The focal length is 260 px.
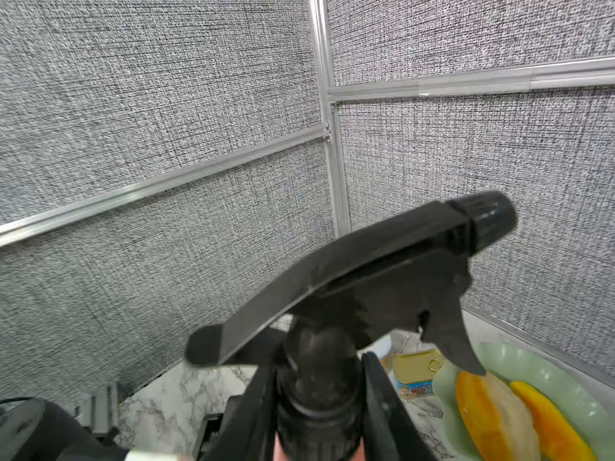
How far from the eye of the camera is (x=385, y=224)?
7.2cm

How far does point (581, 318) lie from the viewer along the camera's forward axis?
45.5 cm

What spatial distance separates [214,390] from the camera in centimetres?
57.3

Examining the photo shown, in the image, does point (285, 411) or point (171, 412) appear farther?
point (171, 412)

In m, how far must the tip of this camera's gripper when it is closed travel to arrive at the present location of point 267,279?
0.74

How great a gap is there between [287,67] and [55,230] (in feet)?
1.96

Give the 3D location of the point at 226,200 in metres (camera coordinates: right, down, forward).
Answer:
(-0.207, -0.074, 0.675)

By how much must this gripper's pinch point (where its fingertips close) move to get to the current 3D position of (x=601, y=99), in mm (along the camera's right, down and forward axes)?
(410, -221, 241)

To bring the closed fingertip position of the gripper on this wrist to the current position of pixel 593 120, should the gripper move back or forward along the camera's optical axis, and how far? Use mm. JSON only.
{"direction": "forward", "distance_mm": 255}

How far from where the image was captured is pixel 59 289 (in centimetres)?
53.6

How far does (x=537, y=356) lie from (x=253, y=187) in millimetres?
684

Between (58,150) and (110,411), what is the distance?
50.2 centimetres

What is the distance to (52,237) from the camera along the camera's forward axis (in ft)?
1.67

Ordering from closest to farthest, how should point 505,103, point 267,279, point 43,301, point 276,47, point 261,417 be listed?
point 261,417 < point 505,103 < point 43,301 < point 276,47 < point 267,279

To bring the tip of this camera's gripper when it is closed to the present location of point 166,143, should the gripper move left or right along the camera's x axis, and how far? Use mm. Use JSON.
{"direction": "left", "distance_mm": 306}

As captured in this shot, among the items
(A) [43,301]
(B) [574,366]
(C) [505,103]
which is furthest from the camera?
(A) [43,301]

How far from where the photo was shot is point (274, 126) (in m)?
0.69

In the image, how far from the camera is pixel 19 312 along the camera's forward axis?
0.51 metres

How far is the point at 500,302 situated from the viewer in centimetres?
57.0

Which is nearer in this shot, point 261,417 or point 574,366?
point 261,417

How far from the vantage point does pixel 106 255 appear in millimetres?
564

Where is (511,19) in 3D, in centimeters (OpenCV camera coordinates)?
(32.0, -30.8, 37.7)

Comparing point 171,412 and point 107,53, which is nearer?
point 107,53

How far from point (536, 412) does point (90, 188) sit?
2.769ft

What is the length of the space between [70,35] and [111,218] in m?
0.30

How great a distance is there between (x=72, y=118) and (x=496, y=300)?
0.92m

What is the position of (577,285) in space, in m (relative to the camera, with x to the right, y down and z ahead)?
(0.490, 0.093, 0.443)
